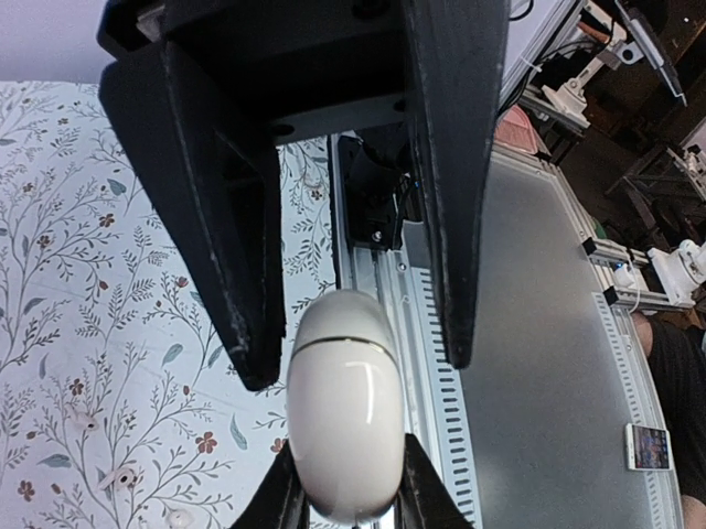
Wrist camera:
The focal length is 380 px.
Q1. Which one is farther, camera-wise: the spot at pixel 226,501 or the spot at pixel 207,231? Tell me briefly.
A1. The spot at pixel 226,501, I'd say.

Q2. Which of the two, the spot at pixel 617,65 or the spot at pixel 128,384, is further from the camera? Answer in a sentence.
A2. The spot at pixel 617,65 is the more distant one.

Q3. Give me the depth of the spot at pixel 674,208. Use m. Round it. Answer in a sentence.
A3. That's 2.22m.

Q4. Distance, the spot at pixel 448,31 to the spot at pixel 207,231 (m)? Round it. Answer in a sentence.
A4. It comes to 0.06m.

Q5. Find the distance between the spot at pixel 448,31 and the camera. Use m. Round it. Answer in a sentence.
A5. The camera is 0.06m from the spot at pixel 448,31.

